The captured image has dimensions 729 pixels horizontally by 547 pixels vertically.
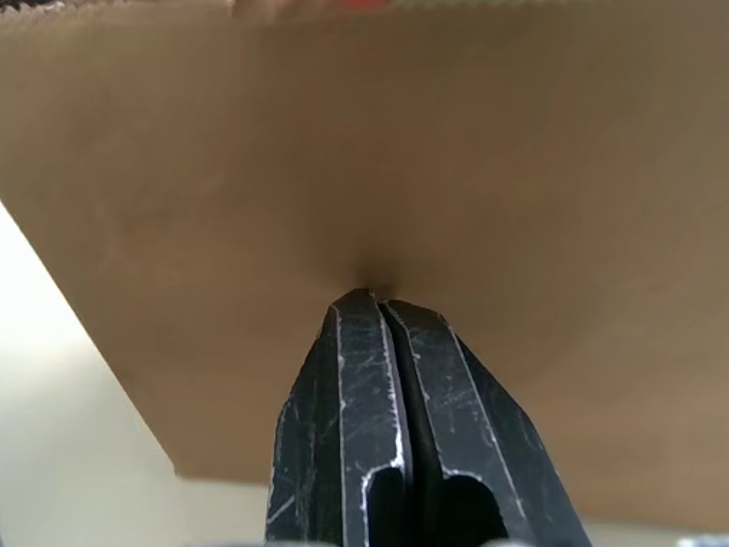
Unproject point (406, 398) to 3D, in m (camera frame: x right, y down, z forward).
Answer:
(0.005, 0.015, 0.067)

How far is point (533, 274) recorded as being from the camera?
0.282ft

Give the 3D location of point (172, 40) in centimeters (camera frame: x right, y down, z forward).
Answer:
(-2.3, -2.9, 6.7)

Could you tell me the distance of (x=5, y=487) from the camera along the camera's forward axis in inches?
6.61

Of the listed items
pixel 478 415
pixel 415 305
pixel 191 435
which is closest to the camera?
pixel 478 415

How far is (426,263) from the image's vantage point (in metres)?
0.088

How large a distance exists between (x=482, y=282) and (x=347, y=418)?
0.037 metres

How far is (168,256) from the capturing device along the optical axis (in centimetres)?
9.4

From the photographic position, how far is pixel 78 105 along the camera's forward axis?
0.074 m

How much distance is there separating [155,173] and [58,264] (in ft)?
0.111

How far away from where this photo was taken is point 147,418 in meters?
0.131

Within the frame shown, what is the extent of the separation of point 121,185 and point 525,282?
6.3 cm

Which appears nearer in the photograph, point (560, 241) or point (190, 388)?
point (560, 241)

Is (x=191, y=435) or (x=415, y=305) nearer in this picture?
(x=415, y=305)

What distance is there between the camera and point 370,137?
0.074 meters

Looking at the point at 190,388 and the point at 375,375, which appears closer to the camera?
the point at 375,375

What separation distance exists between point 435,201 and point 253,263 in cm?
3.2

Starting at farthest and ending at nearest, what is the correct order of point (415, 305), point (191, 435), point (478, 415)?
1. point (191, 435)
2. point (415, 305)
3. point (478, 415)

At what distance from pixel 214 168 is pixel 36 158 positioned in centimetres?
2.9

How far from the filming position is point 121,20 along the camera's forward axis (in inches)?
2.61

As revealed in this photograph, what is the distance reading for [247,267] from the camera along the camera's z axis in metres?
0.093

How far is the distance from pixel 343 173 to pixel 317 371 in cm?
2.7

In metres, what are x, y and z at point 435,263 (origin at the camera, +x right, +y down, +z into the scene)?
(0.011, -0.002, 0.088)
